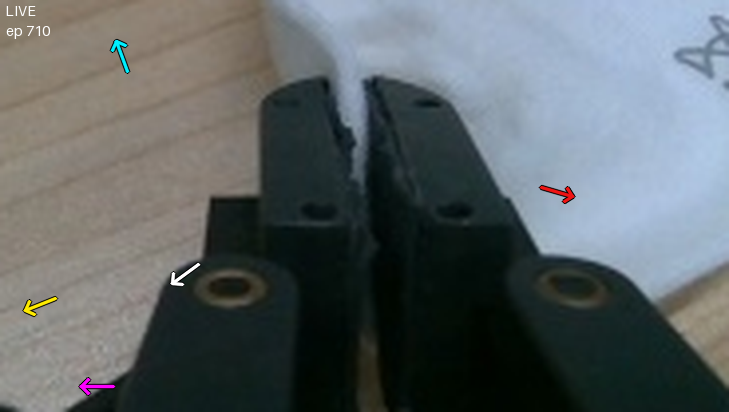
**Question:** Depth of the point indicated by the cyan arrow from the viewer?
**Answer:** approx. 12.1 cm

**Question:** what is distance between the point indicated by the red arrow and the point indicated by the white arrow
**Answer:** approx. 5.2 cm

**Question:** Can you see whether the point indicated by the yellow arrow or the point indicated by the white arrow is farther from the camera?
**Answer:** the point indicated by the yellow arrow

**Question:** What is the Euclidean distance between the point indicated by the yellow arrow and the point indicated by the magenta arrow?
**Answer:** approx. 1.2 cm

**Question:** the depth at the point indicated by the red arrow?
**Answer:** approx. 10.3 cm

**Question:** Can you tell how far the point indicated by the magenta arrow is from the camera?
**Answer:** approx. 10.5 cm

